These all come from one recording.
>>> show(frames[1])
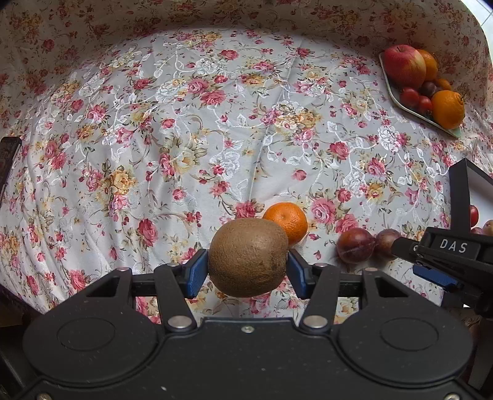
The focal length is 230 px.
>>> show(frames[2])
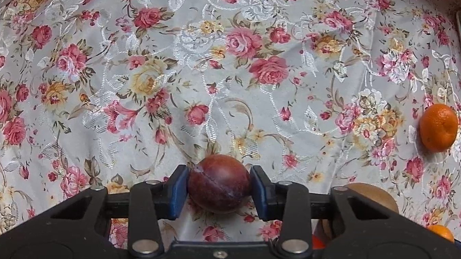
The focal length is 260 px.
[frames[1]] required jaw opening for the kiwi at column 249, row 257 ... 0.044 metres
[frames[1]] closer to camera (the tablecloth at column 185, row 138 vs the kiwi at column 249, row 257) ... The kiwi
